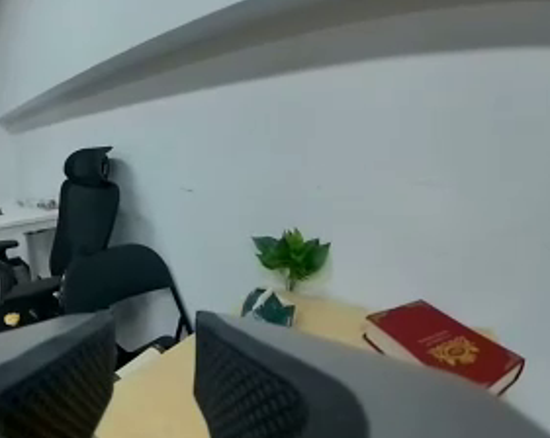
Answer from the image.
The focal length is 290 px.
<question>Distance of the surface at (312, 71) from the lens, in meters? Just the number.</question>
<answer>0.745</answer>
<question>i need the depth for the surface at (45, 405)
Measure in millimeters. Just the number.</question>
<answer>55</answer>
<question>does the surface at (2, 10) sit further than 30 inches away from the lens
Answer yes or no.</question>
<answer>yes</answer>
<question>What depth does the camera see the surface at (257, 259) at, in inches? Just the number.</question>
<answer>37.0</answer>
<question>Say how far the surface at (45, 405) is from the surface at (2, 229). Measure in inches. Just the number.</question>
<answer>66.1</answer>
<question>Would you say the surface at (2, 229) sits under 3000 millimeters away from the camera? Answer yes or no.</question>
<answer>yes</answer>
